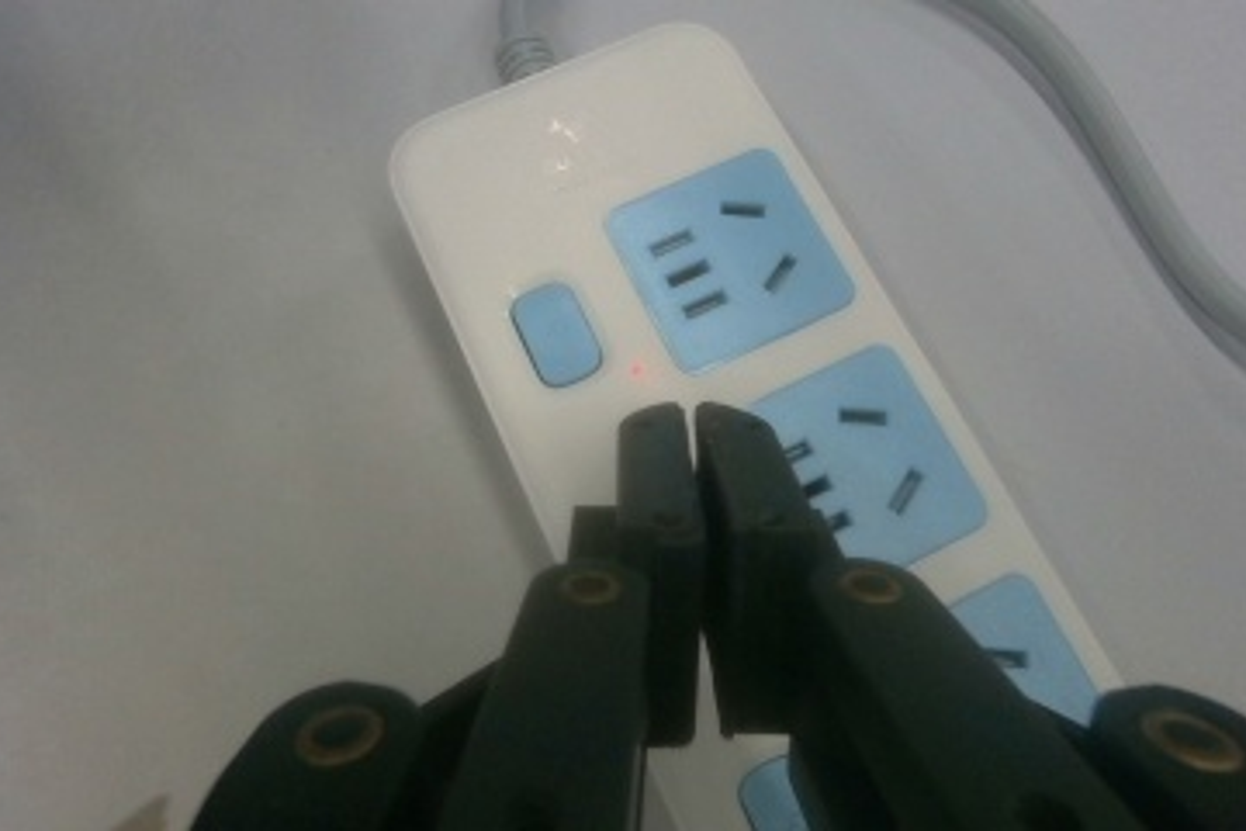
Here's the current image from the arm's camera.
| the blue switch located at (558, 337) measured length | 0.018m |
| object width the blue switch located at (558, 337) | 0.011m |
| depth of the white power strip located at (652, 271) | 0.130m |
